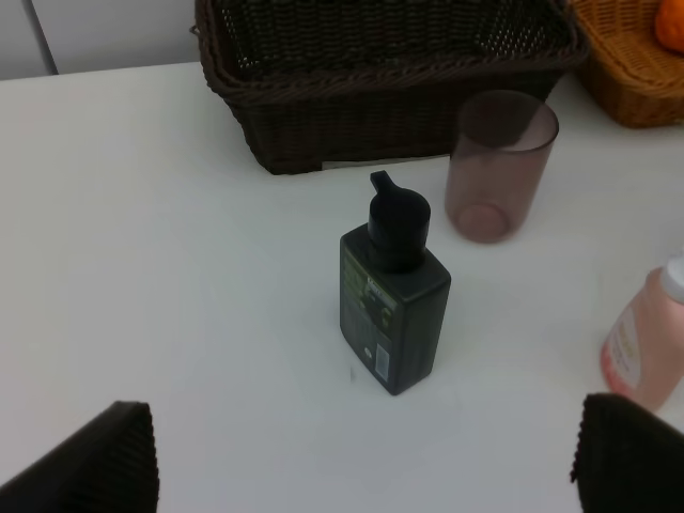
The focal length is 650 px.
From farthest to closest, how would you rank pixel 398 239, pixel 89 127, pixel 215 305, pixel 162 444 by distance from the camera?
pixel 89 127 > pixel 215 305 > pixel 162 444 > pixel 398 239

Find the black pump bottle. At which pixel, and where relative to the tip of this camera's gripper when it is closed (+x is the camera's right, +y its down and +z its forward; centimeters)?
(392, 302), offset (2.0, -0.8, 21.7)

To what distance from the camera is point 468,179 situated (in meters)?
0.452

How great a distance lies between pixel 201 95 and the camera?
60.8 cm

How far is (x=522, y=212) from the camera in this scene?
47.7 centimetres

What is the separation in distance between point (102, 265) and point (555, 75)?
36.7cm

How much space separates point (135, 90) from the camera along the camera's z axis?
61.1 centimetres

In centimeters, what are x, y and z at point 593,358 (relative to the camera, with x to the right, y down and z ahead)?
(16.3, 6.5, 43.3)

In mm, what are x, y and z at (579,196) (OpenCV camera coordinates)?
(189, -53, 531)

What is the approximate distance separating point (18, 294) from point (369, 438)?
265mm

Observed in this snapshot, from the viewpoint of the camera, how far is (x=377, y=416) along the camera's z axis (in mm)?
402

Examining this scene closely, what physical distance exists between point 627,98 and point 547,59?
0.105 meters

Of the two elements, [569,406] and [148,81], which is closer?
[569,406]

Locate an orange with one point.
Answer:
(673, 26)

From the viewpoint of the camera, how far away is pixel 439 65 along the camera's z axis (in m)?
0.474

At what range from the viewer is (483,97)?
458 millimetres

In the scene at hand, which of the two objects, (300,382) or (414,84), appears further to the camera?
(414,84)

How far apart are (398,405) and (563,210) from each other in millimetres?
224

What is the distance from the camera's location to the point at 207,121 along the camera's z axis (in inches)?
22.99
